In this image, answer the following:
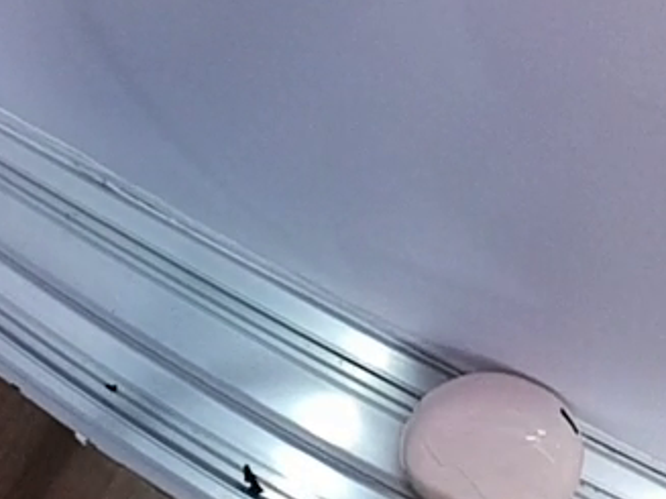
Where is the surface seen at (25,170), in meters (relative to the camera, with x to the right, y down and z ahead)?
(-0.091, -0.024, 0.190)

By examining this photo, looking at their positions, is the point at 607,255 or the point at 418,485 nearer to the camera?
the point at 607,255

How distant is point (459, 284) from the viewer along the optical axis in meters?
0.146

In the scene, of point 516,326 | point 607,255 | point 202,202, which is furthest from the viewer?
point 202,202

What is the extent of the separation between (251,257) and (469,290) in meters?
0.061

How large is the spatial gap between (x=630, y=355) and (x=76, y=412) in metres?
0.132

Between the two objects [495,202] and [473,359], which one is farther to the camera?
[473,359]

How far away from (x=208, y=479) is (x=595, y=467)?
0.100 meters

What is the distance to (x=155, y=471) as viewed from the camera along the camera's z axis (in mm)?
158

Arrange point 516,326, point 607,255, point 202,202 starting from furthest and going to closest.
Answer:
1. point 202,202
2. point 516,326
3. point 607,255

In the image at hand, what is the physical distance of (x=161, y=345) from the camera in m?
0.170

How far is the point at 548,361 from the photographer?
0.502 ft

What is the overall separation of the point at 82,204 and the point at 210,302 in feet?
0.158

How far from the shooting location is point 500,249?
130mm

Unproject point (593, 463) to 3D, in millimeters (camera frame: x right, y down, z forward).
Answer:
(69, 56, 168)

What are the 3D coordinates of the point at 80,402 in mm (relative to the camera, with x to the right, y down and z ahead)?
(-64, 39, 165)

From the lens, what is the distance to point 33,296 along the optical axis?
0.576 feet

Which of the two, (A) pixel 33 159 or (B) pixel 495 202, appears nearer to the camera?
(B) pixel 495 202

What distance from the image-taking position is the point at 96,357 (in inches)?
6.60

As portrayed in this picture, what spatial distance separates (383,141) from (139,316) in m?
0.087

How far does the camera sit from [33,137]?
0.628ft

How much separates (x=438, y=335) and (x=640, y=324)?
0.175ft

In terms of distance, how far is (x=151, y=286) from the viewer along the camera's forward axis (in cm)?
17.7
